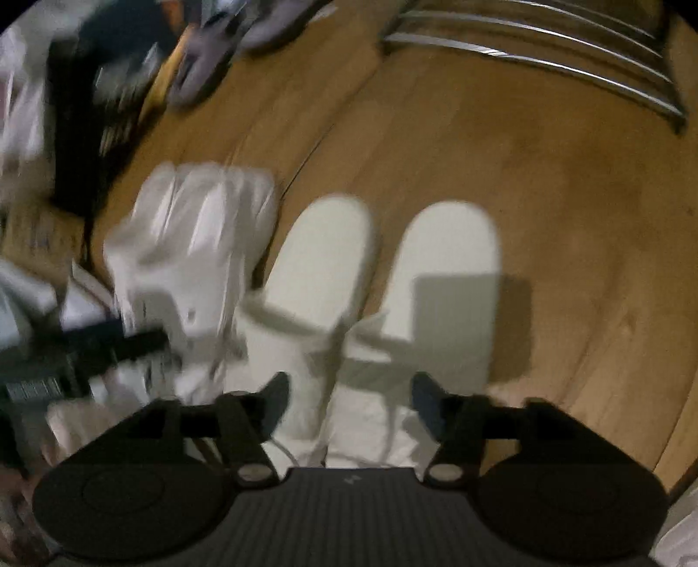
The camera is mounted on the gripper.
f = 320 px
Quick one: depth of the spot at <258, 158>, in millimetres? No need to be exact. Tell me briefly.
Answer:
The scene depth at the spot at <258, 158> is 413 millimeters.
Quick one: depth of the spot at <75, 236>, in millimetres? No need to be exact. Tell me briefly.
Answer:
The scene depth at the spot at <75, 236> is 473 millimeters.
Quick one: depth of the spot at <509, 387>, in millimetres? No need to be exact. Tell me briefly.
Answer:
The scene depth at the spot at <509, 387> is 265 millimeters.
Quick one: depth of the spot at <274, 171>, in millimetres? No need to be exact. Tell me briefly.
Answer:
The scene depth at the spot at <274, 171> is 397 millimeters.
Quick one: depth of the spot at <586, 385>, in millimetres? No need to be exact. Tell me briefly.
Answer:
The scene depth at the spot at <586, 385> is 240 millimeters.
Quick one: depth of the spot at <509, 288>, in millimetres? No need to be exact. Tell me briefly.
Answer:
The scene depth at the spot at <509, 288> is 282 millimeters.
